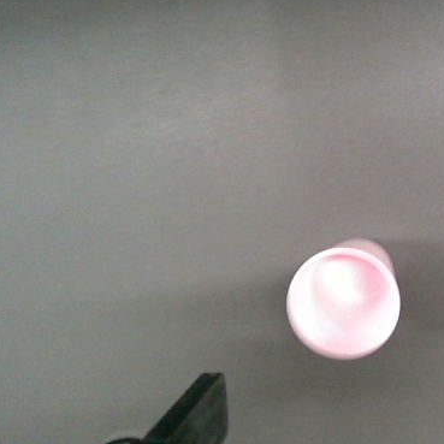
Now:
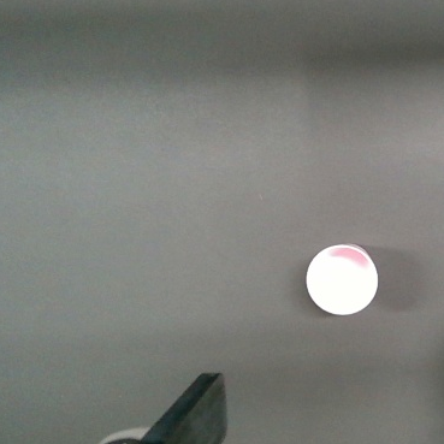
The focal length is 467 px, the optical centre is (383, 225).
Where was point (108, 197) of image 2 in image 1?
[17, 201]
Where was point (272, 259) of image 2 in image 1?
[249, 269]
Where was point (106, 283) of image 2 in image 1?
[32, 318]
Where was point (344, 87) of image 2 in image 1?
[327, 1]
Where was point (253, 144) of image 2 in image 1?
[203, 105]
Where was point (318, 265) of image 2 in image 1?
[305, 280]
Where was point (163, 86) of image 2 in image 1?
[65, 31]
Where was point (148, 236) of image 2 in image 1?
[77, 250]
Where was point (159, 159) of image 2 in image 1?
[76, 140]
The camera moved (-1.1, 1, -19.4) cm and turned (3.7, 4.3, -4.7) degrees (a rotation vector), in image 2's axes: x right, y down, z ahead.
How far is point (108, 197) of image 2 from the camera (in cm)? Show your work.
Match in image 1: (17, 201)
Lens distortion: too large to triangulate
Depth ≈ 58.5 cm
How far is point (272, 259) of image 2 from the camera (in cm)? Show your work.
Match in image 1: (249, 269)
Lens distortion: small
With the camera's turn undone = (249, 269) rotated by (-3.7, -4.3, 4.7) degrees = (204, 288)
Shift in x = 204 − 272 = -68 px
Pixels from centre = 204 − 383 = -179 px
Depth = (focal length × move right − pixels from centre × move ahead) ÷ shift = (467 × (-1.1) − (-179) × (-19.4)) ÷ (-68) = (-513.7 − 3472.6) ÷ (-68) = -3986.3 ÷ (-68) = 58.6 cm
